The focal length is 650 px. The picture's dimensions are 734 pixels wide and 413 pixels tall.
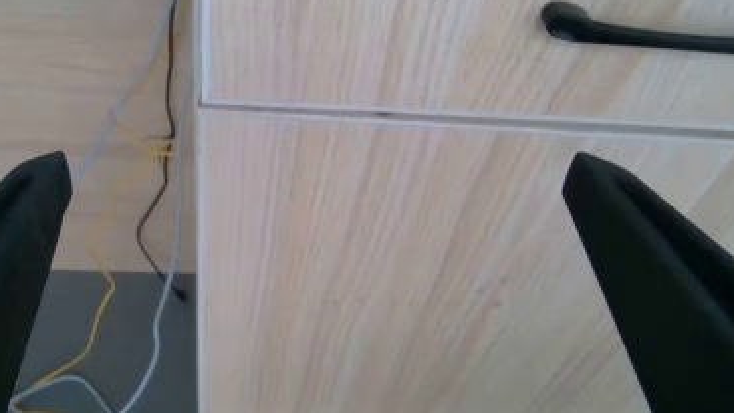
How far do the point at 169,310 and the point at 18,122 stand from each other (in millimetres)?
402

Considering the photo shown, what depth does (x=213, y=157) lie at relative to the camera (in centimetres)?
37.3

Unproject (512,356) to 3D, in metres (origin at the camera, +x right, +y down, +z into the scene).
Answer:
(0.126, 0.133, 0.597)

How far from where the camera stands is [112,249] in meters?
1.083

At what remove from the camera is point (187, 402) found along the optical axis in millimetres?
1007

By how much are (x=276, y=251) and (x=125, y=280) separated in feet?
2.460

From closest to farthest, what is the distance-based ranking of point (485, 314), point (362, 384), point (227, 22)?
point (227, 22) < point (485, 314) < point (362, 384)

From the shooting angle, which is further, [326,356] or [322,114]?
[326,356]

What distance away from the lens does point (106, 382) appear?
0.996 metres

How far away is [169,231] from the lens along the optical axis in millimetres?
1062

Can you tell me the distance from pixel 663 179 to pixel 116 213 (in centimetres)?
83.3

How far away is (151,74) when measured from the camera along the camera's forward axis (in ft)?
2.722

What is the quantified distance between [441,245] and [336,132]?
136 mm

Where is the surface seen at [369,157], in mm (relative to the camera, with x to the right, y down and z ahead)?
(1, -28, 385)

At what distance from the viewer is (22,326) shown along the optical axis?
9.7 cm

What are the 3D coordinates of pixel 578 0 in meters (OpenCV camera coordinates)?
(0.096, -0.095, 0.316)

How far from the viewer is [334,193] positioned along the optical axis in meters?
0.409

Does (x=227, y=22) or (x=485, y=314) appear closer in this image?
(x=227, y=22)

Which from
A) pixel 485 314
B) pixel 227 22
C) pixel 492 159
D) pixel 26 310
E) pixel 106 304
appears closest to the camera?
pixel 26 310

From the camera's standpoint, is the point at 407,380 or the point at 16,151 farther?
the point at 16,151

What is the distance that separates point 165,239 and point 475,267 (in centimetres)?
72.6

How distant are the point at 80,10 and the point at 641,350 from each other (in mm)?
801

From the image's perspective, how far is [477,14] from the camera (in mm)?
314
